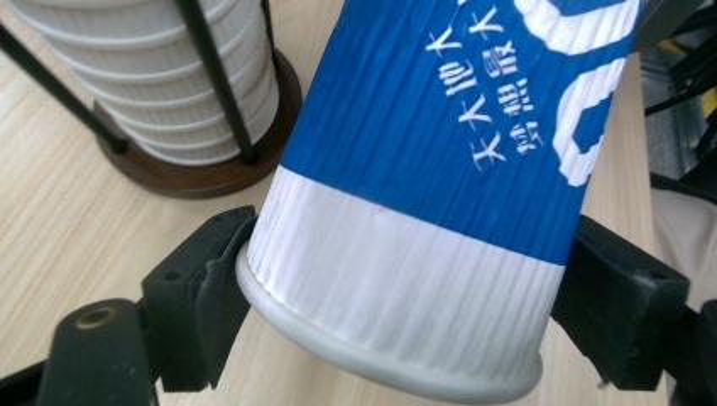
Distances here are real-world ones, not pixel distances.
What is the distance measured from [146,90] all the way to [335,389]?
14.1 centimetres

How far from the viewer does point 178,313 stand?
0.06 metres

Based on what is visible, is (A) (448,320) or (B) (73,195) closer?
(A) (448,320)

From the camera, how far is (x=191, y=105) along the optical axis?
14.2 cm

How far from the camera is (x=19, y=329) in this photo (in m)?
0.16

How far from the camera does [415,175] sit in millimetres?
51

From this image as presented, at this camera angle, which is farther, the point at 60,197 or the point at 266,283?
the point at 60,197

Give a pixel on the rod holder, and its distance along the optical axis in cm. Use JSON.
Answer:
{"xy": [212, 173], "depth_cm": 18.0}

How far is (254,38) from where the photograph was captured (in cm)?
14.4

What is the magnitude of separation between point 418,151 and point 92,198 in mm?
191

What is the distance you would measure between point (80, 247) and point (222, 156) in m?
0.08

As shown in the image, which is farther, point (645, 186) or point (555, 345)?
point (645, 186)

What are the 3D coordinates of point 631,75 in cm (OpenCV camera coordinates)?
(19.0, -8.9, 25.4)

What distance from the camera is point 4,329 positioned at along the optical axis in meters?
0.15

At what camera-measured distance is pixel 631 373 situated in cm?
6.0

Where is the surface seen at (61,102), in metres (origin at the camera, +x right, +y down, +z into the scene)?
(-0.116, -0.039, 0.141)

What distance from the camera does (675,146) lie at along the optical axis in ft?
3.49

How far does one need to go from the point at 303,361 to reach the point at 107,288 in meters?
0.10
